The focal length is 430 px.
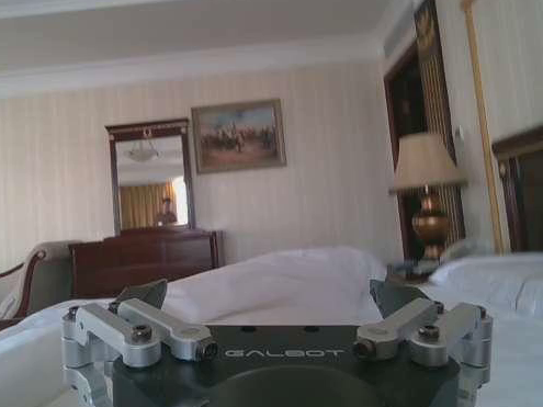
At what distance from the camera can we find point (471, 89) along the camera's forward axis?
7.705 feet

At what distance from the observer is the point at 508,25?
6.443 feet

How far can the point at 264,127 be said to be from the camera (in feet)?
12.486

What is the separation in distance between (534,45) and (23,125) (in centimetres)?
387.5

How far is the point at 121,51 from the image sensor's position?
11.724 ft

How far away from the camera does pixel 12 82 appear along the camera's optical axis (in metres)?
3.756

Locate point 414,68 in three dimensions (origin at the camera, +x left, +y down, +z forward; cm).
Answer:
(-106.9, -101.7, 325.0)

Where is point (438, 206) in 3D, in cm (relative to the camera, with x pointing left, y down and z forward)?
(-94.4, 1.7, 249.2)

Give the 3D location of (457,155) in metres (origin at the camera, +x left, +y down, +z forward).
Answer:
(-1.102, -0.288, 2.592)

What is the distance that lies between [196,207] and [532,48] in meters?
2.705

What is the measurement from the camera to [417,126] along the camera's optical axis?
11.612 ft

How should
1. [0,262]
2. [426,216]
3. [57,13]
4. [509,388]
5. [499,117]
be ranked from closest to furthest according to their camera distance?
[509,388] < [499,117] < [426,216] < [57,13] < [0,262]

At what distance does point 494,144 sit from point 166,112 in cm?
270.0

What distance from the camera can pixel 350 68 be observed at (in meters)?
3.846

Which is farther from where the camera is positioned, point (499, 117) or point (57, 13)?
point (57, 13)

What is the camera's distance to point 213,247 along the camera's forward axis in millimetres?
3294

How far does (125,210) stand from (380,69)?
8.459ft

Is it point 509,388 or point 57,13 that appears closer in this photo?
point 509,388

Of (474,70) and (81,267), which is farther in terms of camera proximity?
(81,267)

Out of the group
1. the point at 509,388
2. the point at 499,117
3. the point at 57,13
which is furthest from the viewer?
the point at 57,13

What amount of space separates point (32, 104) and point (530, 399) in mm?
4182

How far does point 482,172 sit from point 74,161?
323.2 centimetres

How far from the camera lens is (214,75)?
150.43 inches
